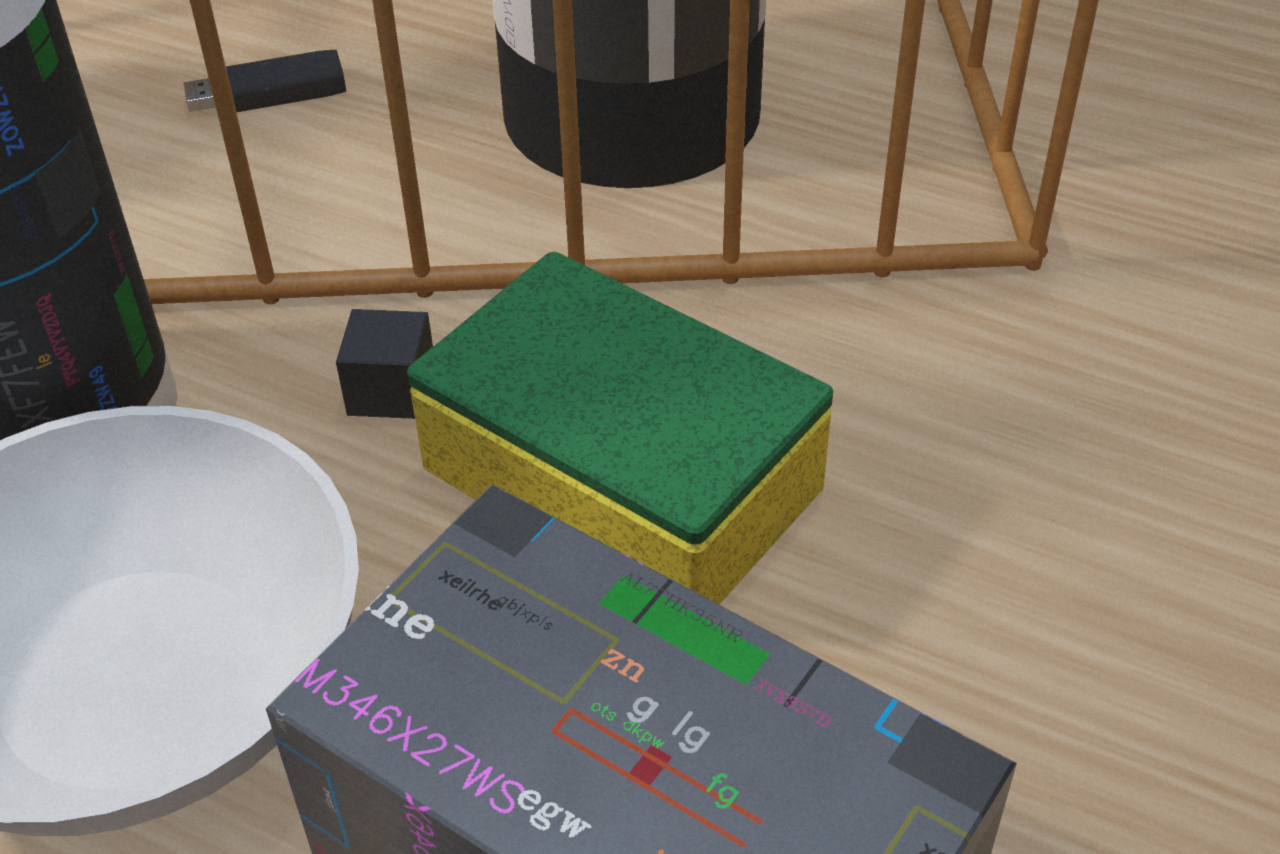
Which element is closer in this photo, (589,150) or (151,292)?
(151,292)

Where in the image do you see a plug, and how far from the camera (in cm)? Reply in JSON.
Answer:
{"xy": [274, 81], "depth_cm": 54.6}

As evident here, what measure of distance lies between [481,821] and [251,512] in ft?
0.494

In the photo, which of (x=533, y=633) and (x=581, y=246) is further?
(x=581, y=246)

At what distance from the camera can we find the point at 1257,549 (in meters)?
0.410

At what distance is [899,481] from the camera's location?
16.83 inches

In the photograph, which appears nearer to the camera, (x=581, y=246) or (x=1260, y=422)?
(x=1260, y=422)

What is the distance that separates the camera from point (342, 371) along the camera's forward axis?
434 mm

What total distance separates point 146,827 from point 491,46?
31.9 cm

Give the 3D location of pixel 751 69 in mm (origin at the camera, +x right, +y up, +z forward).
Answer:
(36, 114, 513)

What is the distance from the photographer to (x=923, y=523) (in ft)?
1.369

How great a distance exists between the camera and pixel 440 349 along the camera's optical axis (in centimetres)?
41.0

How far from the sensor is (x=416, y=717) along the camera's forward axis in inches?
11.45

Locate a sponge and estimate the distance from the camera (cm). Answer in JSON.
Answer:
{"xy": [624, 423], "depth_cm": 39.1}

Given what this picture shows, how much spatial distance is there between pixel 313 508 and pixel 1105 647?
19.5 cm

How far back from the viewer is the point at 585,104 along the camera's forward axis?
49.7 centimetres

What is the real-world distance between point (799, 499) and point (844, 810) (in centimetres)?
14.3

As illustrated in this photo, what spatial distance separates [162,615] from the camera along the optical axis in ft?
1.295

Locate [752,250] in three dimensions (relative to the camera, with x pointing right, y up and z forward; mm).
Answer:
(35, 55, 495)
